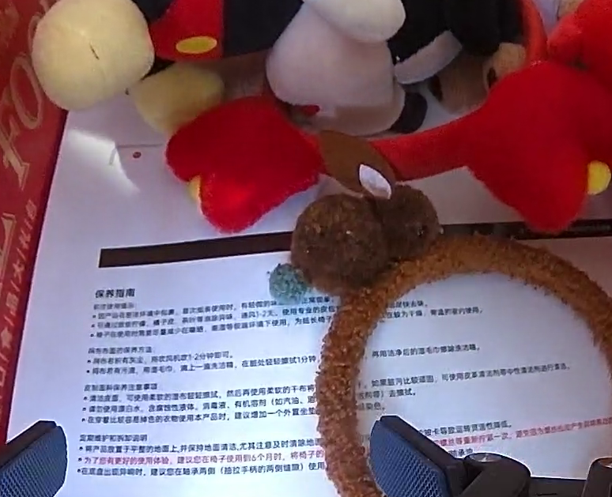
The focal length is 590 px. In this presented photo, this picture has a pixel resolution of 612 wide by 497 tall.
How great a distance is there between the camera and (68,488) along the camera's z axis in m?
0.167

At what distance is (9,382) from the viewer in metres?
0.187

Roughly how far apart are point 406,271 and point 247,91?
3.79 inches

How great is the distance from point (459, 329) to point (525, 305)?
2.8 centimetres

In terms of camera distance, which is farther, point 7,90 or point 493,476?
point 7,90

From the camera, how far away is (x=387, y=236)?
0.654 ft

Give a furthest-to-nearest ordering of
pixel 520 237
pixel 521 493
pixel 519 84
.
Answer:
1. pixel 520 237
2. pixel 519 84
3. pixel 521 493

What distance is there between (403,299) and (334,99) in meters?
0.077

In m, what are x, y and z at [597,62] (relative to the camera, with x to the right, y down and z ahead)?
(0.096, -0.060, 0.168)

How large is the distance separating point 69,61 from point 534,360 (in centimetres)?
17.6

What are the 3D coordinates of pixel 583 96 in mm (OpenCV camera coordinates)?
(90, -49, 171)

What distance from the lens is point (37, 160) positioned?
0.753 feet

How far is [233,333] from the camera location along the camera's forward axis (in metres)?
0.200

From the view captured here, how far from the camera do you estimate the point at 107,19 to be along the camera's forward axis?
0.155 meters

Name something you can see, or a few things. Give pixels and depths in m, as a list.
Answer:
- brown fuzzy headband [482,328]: 0.200 m
- white printed sheet [221,375]: 0.191 m

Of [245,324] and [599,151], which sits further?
[245,324]

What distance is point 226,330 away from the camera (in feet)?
0.658

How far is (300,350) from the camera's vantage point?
0.196 m
